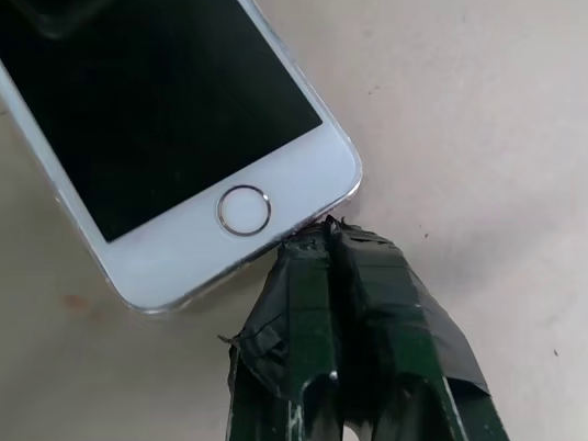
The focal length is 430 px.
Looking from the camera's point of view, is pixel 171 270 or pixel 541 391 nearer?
pixel 171 270

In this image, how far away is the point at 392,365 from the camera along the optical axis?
0.188 ft

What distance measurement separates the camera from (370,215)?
0.11 metres

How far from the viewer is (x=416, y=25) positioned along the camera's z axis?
12.3 cm

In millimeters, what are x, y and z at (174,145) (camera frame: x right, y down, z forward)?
(-25, -16, 90)

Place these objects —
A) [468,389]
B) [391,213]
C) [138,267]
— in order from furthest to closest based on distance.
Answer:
[391,213], [138,267], [468,389]

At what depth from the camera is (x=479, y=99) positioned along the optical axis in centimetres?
12.4

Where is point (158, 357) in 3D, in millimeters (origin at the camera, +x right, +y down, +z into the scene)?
(-27, 27, 86)

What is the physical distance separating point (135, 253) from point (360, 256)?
0.04 meters

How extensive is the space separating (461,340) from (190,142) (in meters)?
0.06

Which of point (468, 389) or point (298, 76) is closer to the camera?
point (468, 389)

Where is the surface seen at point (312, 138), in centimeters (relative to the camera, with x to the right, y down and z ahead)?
(0.4, -1.9, 9.8)

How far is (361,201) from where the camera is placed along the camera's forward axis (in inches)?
4.20

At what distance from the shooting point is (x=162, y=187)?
3.43 inches

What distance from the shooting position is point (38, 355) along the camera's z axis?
8.2 cm

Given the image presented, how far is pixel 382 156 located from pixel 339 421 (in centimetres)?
6.8

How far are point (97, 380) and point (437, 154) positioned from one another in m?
0.10

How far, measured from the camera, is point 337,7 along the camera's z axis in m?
0.12

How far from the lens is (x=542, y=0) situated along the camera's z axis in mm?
139

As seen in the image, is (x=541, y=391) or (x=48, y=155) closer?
(x=48, y=155)

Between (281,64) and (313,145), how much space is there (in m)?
0.02

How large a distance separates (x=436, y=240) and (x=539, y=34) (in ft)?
0.26

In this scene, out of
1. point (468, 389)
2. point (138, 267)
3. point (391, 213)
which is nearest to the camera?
point (468, 389)
